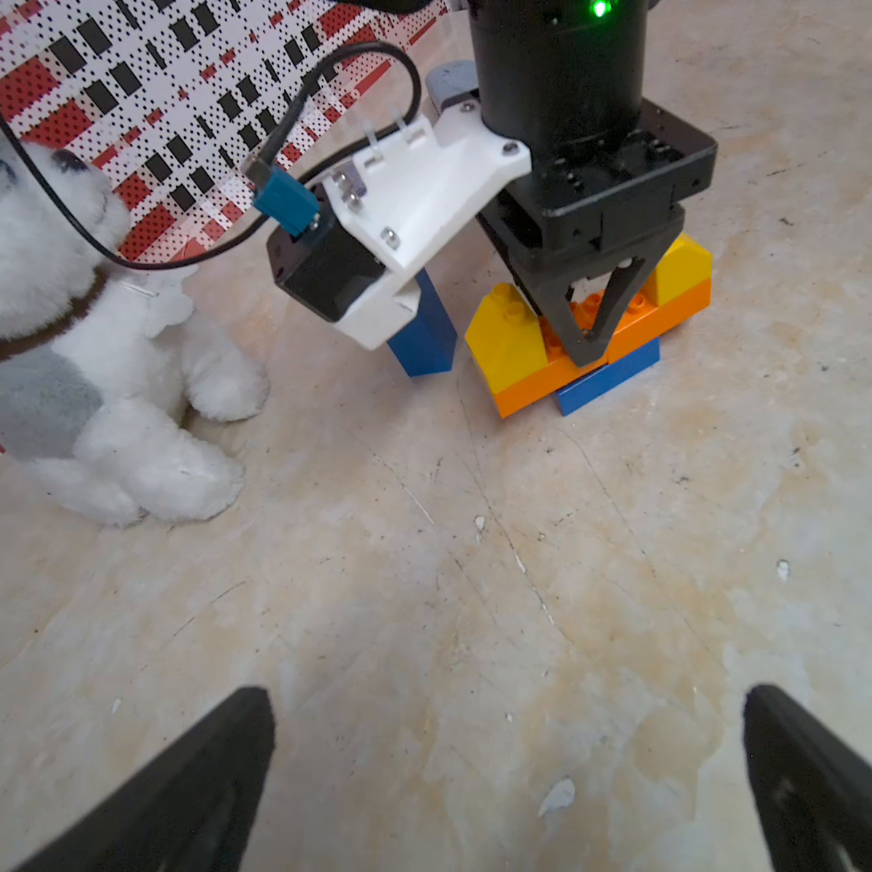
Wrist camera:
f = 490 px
> Which way would a fan aimed from the blue base brick at pixel column 609, row 374 at the loose blue brick at pixel column 423, row 334 push the air, right or left as seen by the camera?
left
> To remove the blue base brick at pixel column 609, row 374 from the shot by discarding one half, left or right, which half goes?
right
